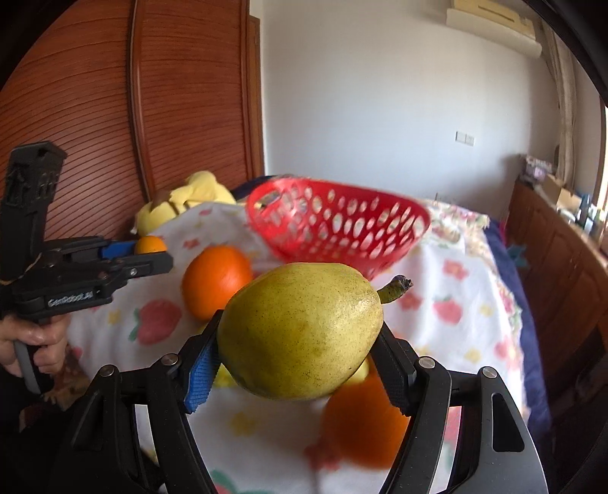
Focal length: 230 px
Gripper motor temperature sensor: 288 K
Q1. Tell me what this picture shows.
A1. A gripper holds a piece of yellow-green fruit above a patterned cloth, with oranges and a red plastic basket behind it and a hand holding another gripper at the left.

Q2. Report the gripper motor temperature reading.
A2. 288 K

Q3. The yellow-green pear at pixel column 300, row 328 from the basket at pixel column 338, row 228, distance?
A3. 34.8 cm or so.

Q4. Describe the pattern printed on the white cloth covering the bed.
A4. Strawberries and small flowers

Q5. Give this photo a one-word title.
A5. Pear

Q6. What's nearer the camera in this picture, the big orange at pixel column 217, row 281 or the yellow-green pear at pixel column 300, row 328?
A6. Looks like the yellow-green pear.

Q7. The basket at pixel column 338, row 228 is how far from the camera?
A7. Approximately 40.5 cm.

